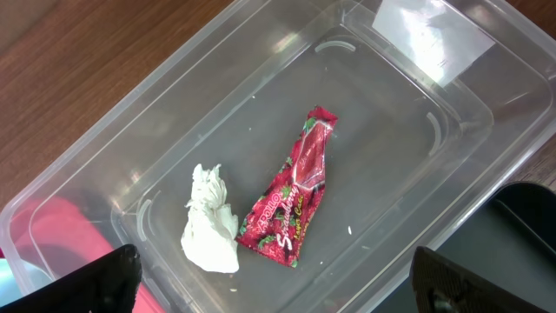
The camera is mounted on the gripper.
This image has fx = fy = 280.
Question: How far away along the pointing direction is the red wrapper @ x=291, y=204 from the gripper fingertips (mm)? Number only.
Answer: 134

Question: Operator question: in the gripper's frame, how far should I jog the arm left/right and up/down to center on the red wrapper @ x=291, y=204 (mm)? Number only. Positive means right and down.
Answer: (13, 70)

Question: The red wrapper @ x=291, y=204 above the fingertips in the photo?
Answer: yes

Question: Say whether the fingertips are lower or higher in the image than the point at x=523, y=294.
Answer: higher

